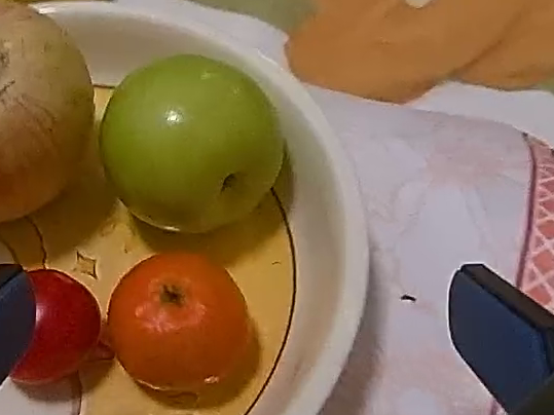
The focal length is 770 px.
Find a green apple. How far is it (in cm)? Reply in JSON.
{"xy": [187, 133], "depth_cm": 21.5}
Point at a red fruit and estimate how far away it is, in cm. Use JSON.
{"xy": [68, 313], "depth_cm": 19.8}
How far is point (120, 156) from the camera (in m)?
0.223
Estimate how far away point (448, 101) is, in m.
0.542
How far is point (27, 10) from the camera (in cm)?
23.1
